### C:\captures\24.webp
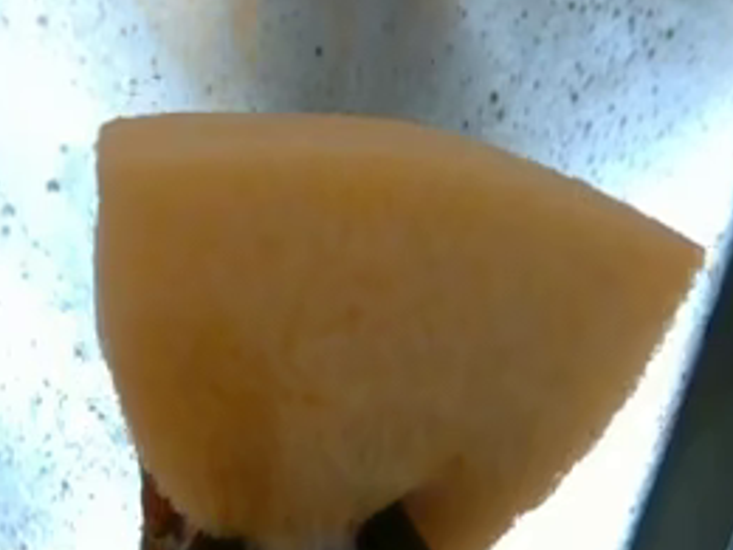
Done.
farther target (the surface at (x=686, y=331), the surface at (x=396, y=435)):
The surface at (x=686, y=331)
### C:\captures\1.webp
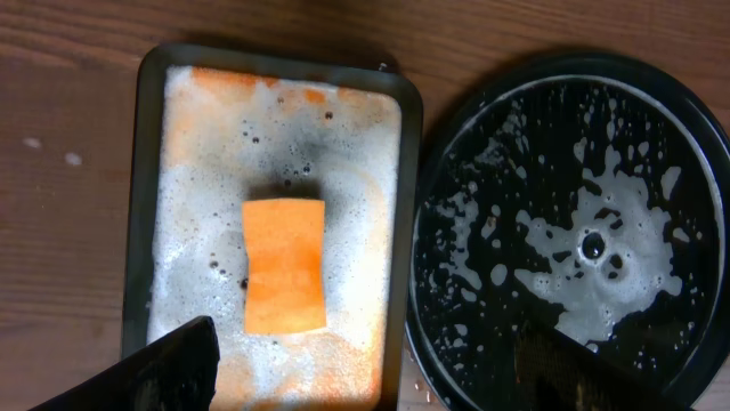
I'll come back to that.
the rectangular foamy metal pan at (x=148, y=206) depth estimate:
0.251 m
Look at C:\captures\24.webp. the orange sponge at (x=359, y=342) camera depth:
0.096 m
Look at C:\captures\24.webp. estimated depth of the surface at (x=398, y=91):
0.193 m
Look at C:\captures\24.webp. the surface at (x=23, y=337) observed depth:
0.200 m
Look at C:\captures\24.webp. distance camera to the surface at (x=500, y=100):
0.194 m
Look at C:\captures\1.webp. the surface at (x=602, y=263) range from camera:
0.328 m
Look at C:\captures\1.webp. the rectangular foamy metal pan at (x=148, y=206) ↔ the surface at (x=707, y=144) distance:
0.477 m
